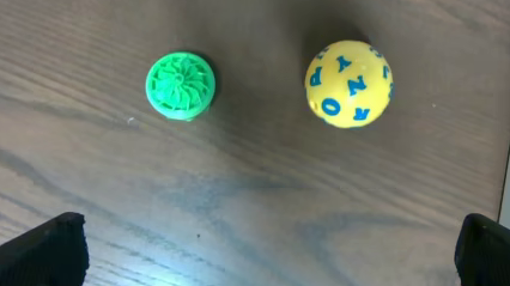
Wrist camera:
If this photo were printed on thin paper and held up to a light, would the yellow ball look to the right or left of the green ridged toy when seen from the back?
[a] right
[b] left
b
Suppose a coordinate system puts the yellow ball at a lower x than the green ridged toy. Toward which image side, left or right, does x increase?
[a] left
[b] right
a
